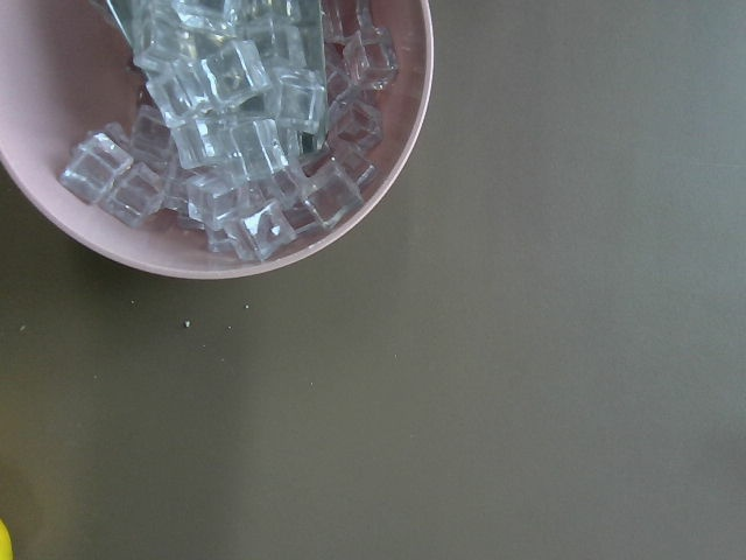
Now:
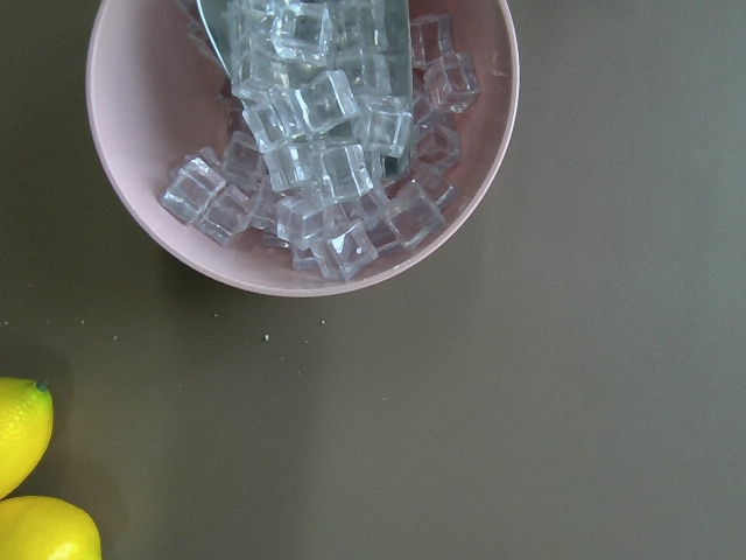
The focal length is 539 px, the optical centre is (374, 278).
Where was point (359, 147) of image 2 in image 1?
[272, 122]
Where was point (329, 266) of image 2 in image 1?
[244, 247]
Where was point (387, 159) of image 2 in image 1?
[304, 136]
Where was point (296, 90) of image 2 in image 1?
[202, 60]
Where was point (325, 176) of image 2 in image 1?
[237, 153]
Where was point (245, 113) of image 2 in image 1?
[149, 85]
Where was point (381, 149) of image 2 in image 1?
[297, 126]
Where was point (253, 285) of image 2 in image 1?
[160, 267]
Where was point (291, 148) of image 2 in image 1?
[200, 123]
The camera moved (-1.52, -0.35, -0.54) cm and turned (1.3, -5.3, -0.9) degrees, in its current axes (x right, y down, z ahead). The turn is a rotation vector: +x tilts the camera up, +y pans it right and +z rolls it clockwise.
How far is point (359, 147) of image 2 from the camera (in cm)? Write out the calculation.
Match in image 1: (272, 122)
Lens distortion: small
With the camera's turn undone = (272, 122) rotated by (-1.3, 5.3, 0.9) degrees = (326, 136)
Parallax in x = 326 − 359 = -33 px
Pixels from centre = 326 − 374 = -48 px
Depth = (focal length × move right − pixels from centre × move ahead) ÷ parallax = (539 × (-1.52) − (-48) × (-0.54)) ÷ (-33) = (-819.28 − 25.92) ÷ (-33) = -845.2 ÷ (-33) = 25.6 cm
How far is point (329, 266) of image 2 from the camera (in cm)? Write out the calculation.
Match in image 1: (244, 247)
Lens distortion: small
With the camera's turn undone = (244, 247) rotated by (-1.3, 5.3, 0.9) degrees = (296, 258)
Parallax in x = 296 − 329 = -33 px
Pixels from centre = 296 − 374 = -78 px
Depth = (focal length × move right − pixels from centre × move ahead) ÷ parallax = (539 × (-1.52) − (-78) × (-0.54)) ÷ (-33) = (-819.28 − 42.12) ÷ (-33) = -861.4 ÷ (-33) = 26.1 cm
